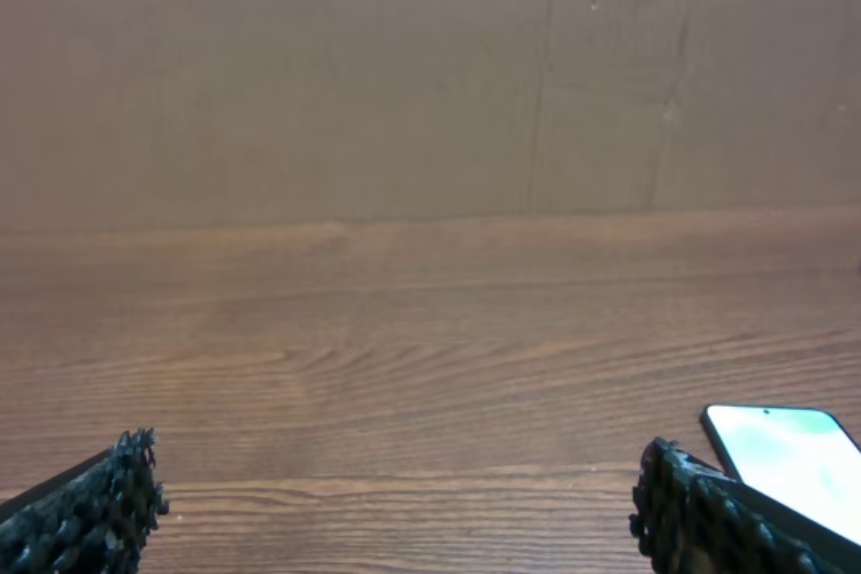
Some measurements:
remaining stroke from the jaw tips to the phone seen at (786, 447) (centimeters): 15.5
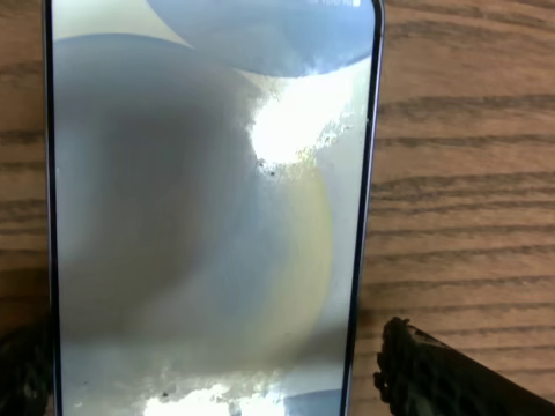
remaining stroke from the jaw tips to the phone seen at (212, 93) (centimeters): 2.1
